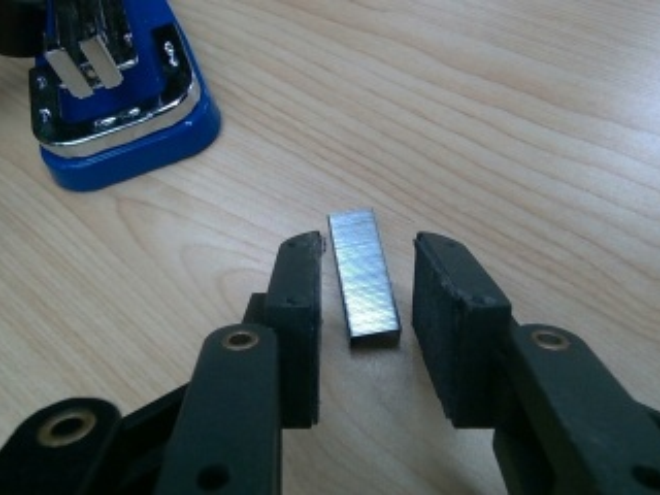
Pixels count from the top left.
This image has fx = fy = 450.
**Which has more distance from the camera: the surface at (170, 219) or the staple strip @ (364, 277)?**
surface at (170, 219)

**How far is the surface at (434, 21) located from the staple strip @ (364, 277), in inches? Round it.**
5

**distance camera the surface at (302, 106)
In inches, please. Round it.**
6

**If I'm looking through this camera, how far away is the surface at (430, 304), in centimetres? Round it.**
9

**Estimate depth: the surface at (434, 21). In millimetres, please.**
177

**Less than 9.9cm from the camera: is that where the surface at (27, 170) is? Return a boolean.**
false

